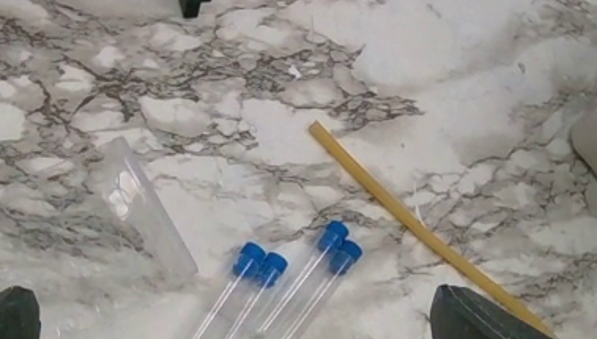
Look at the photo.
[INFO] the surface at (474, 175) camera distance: 45 centimetres.
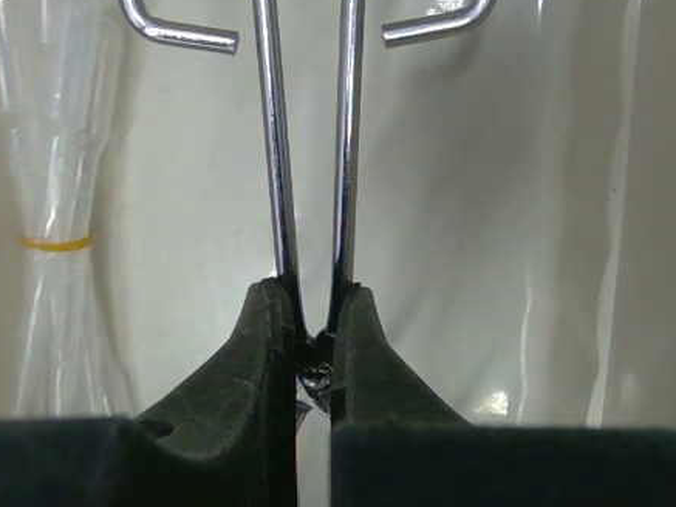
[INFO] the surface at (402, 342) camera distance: 21 centimetres.
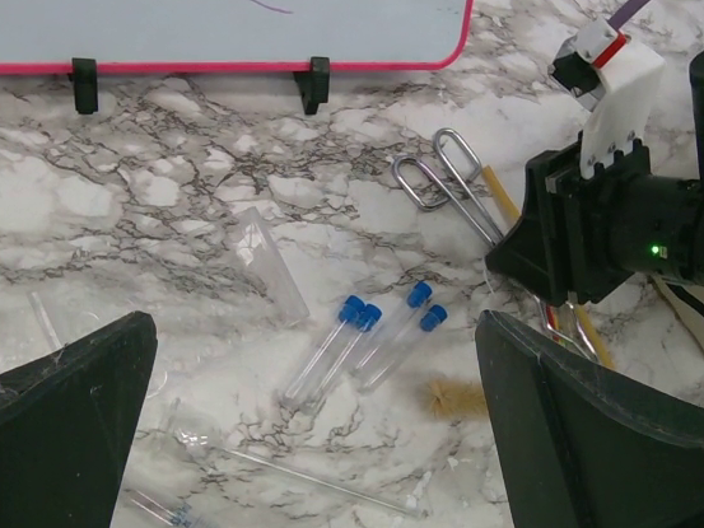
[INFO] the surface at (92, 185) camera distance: 34 centimetres.
